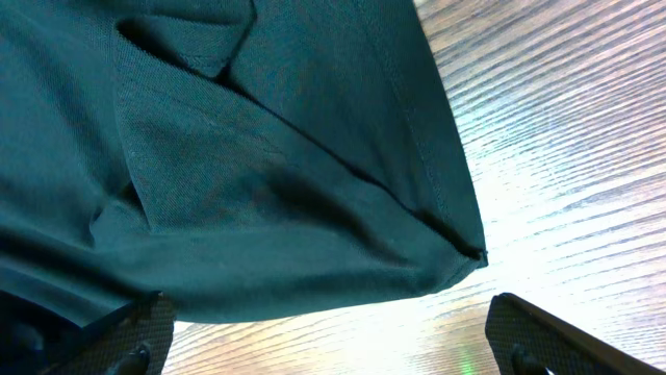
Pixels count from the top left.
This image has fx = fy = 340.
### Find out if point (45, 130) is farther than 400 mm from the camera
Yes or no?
no

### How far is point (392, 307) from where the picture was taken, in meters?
around 0.236 m

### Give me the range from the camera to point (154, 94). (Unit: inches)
around 6.5 in

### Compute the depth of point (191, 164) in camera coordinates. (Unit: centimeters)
around 18.2 cm

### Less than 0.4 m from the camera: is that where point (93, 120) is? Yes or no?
yes

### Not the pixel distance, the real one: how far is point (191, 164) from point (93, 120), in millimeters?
around 60 mm

